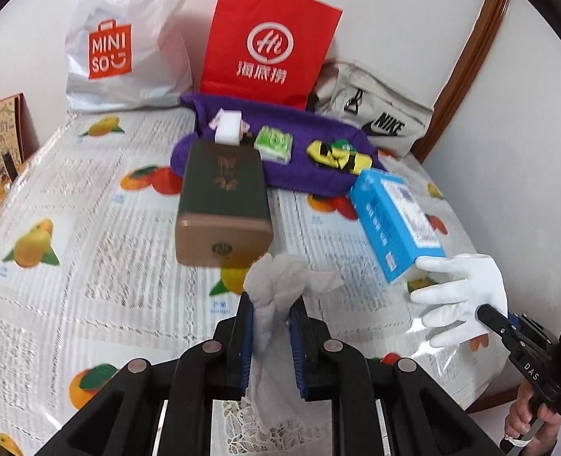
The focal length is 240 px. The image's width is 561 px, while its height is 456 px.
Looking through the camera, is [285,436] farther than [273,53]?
No

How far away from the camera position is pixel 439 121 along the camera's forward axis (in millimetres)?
648

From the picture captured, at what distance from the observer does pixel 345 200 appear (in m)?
0.361

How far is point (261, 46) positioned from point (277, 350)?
1.553 feet

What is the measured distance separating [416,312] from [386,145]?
1.447 feet

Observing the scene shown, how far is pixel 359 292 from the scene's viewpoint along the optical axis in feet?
0.856

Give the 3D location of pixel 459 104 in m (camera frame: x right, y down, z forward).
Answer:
(0.601, -0.419, 0.573)

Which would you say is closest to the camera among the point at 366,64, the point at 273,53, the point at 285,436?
the point at 285,436

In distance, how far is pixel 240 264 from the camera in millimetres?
227

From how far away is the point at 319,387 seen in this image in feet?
0.210

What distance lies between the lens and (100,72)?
0.834 ft

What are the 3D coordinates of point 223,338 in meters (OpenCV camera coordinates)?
(-0.021, 0.042, 0.084)

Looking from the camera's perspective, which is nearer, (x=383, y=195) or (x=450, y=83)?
(x=383, y=195)

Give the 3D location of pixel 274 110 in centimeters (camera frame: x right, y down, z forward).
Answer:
(-1.1, -23.1, 44.2)

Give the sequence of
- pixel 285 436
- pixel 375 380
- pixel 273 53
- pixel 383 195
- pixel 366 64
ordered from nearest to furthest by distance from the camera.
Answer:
pixel 375 380, pixel 285 436, pixel 383 195, pixel 273 53, pixel 366 64

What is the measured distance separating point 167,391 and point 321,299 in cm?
19.6

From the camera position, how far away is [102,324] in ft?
0.492

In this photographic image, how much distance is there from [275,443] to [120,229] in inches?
9.73

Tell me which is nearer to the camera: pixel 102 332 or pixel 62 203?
pixel 102 332

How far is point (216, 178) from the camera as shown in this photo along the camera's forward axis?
21.2cm

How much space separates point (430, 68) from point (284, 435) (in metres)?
0.903

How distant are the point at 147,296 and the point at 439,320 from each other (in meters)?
0.309

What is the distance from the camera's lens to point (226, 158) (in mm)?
236
